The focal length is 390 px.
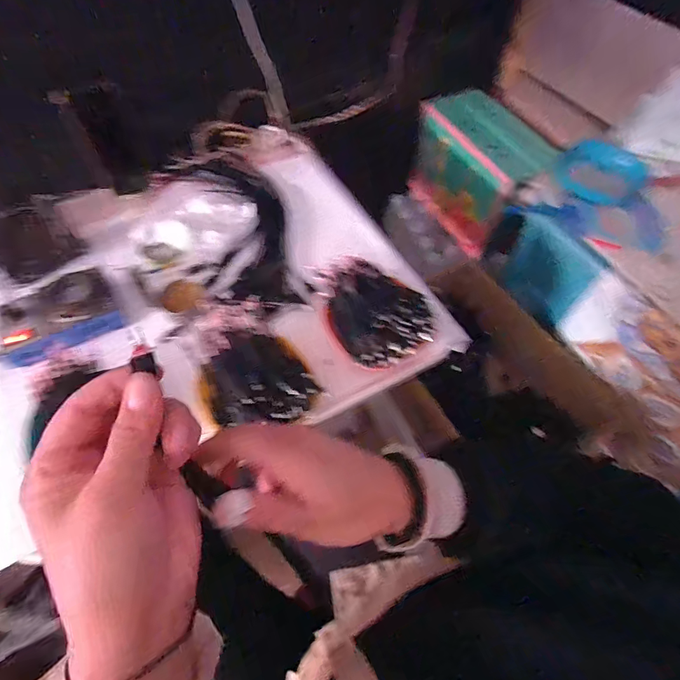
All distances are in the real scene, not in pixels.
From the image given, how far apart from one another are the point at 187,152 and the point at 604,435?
95.2 centimetres

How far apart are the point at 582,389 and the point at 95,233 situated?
898mm

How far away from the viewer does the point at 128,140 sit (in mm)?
693

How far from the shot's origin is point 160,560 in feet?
0.611

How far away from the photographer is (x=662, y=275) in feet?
1.924

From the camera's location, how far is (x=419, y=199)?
3.490ft

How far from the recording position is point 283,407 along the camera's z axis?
0.451 meters

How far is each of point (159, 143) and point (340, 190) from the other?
34.7cm

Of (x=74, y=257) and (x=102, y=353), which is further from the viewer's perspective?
(x=74, y=257)

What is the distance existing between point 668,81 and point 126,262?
0.907 meters

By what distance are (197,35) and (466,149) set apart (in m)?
0.570

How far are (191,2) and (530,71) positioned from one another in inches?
27.01

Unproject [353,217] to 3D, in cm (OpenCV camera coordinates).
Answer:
(2.2, -21.2, 67.2)

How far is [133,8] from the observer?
0.597 meters

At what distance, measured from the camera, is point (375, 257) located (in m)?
0.630

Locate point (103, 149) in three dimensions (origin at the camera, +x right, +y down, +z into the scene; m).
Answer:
(-0.412, -0.333, 0.679)

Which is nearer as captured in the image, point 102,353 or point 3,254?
point 102,353

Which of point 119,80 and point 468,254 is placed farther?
point 468,254

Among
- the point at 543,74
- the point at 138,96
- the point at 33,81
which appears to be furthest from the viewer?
the point at 543,74

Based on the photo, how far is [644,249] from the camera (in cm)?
61.0

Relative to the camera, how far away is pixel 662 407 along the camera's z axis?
2.017 feet

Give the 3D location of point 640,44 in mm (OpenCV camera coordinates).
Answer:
(490, -481, 635)

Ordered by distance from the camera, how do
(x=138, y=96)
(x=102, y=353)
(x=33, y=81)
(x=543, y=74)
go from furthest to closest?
(x=543, y=74), (x=138, y=96), (x=33, y=81), (x=102, y=353)
